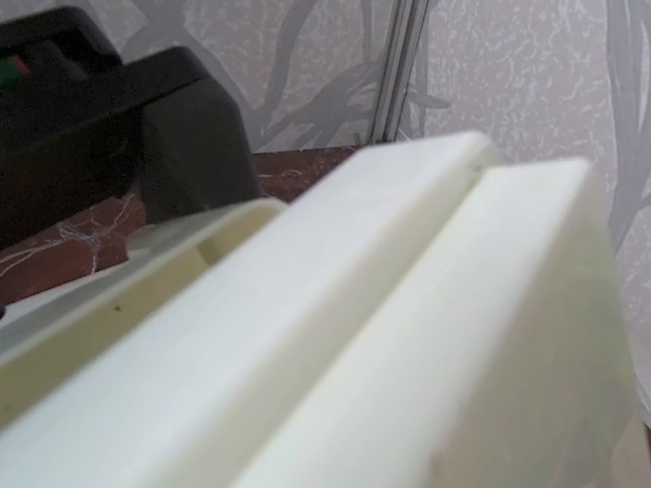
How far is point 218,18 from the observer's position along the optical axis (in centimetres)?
65.6

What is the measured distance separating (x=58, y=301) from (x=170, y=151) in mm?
36

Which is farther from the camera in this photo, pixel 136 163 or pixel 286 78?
pixel 286 78

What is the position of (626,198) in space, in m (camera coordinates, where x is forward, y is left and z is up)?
(0.484, -0.300, 0.044)

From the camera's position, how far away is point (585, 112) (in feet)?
1.685

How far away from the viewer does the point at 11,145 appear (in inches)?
4.75

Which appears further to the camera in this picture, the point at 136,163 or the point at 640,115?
the point at 640,115

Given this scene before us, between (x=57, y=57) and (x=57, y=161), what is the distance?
0.067 feet

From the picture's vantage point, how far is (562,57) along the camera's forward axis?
1.733ft

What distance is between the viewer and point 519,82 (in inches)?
23.08

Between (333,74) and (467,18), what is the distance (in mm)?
195

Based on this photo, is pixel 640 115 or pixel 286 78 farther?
pixel 286 78

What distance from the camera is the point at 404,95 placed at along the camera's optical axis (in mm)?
774

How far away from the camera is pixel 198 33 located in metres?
0.656

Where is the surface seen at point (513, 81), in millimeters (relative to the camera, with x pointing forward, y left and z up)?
(592, -218, 176)

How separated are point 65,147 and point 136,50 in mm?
562

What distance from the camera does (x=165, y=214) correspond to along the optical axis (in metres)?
0.143
